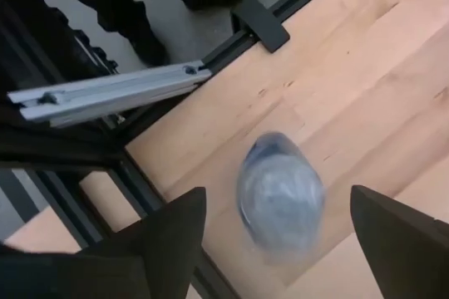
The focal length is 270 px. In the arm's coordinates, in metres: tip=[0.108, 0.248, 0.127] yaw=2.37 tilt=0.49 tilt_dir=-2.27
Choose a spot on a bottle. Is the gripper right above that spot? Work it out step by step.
Bottle: at (280, 198)
Where the gripper would land: (274, 193)
Gap right in the picture ≈ 0.003 m
Gap up in the picture ≈ -0.004 m
Picture right, in the arm's axes = (cos(yaw), sin(yaw)) = (cos(2.37), sin(2.37)) = (-0.717, 0.697)
Picture up, in the arm's axes = (-sin(yaw), cos(yaw)) = (-0.697, -0.717)
Move = gap right × picture right + gap up × picture up = 0.003 × (-0.717, 0.697) + (-0.004) × (-0.697, -0.717) = (0.001, 0.005) m
Goal = tip + move = (0.108, 0.248) + (0.001, 0.005) = (0.109, 0.253) m
Distance to move = √(0.001² + 0.005²) = 0.005 m
Lined up (within 0.02 m)? 0.005 < 0.02, so yes
